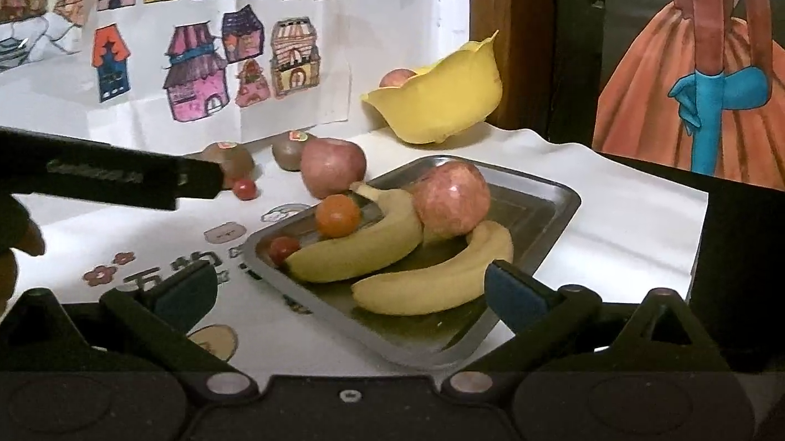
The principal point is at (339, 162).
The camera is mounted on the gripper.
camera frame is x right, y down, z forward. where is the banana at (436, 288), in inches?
(2.2, 3.2, 10.0)

